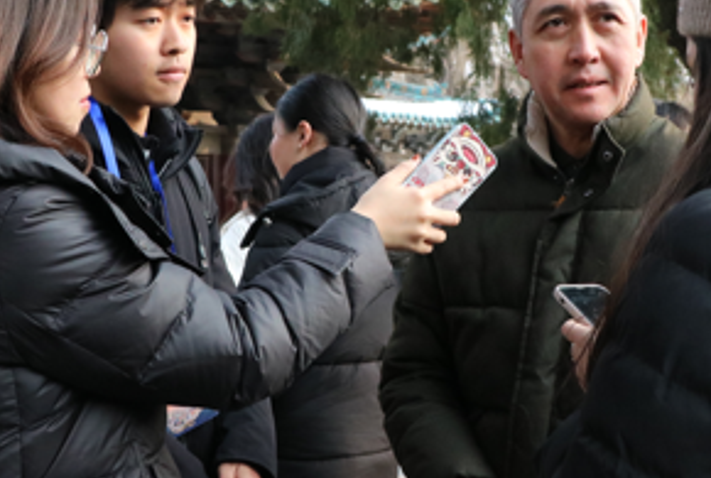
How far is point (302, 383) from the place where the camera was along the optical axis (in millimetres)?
2736

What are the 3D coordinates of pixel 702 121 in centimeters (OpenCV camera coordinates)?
(40, -14, 131)

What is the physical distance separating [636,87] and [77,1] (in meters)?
0.99

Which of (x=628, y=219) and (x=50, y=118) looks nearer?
(x=50, y=118)

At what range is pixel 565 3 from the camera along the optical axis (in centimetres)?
200

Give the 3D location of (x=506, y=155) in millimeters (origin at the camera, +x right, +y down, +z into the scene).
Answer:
(278, -153, 2086)

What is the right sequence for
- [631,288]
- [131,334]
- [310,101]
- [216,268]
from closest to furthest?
1. [631,288]
2. [131,334]
3. [216,268]
4. [310,101]

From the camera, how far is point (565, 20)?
2.00 meters

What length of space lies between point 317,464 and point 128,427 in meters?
1.23

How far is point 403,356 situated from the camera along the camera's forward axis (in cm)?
212

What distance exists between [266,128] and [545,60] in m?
1.81

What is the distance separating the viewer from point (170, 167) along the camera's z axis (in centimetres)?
221

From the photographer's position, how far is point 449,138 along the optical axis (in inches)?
72.2

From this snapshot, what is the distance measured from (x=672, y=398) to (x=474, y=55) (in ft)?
12.3

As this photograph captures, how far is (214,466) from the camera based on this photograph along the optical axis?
217cm

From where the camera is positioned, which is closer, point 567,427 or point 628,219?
point 567,427

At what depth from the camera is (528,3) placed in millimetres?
2051

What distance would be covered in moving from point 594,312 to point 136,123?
1.06 meters

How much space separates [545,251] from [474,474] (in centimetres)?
39

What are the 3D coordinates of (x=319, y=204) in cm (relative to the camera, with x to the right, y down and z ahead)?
(-9, -9, 288)

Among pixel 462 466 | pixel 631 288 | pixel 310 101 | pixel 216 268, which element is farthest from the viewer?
pixel 310 101

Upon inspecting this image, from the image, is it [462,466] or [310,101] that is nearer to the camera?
[462,466]

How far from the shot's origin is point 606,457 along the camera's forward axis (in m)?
1.18
